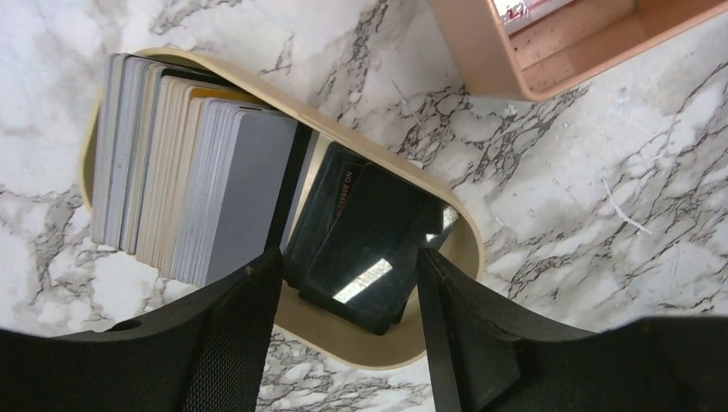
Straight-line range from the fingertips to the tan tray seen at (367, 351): three inches.
